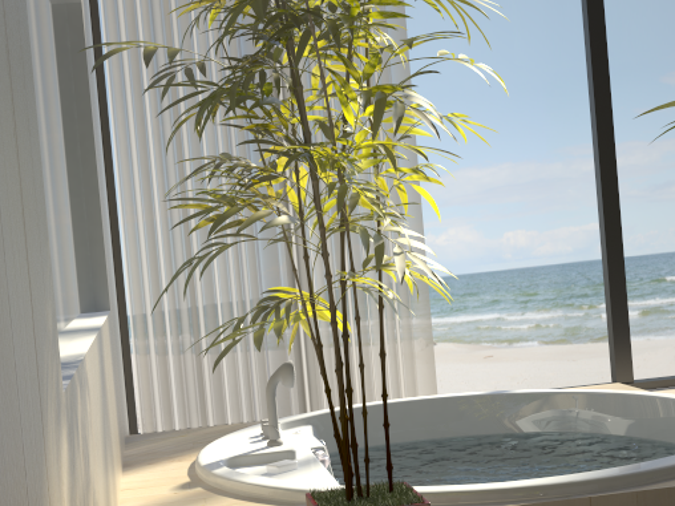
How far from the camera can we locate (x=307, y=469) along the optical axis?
323 cm

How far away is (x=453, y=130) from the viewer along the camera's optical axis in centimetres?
1534

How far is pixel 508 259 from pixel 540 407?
37.3ft

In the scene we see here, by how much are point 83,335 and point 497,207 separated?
13.1 meters

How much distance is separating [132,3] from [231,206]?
8.41ft

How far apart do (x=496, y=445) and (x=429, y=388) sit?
2.71 ft

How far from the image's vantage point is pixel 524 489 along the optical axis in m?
2.66

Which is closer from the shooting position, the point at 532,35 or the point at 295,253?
the point at 295,253

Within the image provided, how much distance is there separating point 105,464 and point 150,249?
7.21 feet

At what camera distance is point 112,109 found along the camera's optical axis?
4.54 metres

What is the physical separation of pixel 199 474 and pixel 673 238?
12932mm

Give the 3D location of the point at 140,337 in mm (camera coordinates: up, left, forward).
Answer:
(-331, 769, 4549)

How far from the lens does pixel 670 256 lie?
15.3 metres

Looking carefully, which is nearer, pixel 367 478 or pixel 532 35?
pixel 367 478

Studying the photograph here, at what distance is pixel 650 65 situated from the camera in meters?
15.2

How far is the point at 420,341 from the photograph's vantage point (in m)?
4.74

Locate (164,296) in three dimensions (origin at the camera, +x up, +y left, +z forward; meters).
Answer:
(-0.17, 0.68, 4.55)

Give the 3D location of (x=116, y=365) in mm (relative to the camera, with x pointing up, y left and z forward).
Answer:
(-363, 710, 3744)

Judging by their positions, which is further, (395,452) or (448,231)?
(448,231)

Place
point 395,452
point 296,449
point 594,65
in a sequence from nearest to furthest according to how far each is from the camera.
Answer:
1. point 296,449
2. point 395,452
3. point 594,65

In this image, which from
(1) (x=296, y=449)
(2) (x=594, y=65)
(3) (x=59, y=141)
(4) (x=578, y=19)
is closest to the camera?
(3) (x=59, y=141)

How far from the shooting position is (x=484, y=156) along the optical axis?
15.3 m

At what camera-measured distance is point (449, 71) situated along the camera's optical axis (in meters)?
15.3
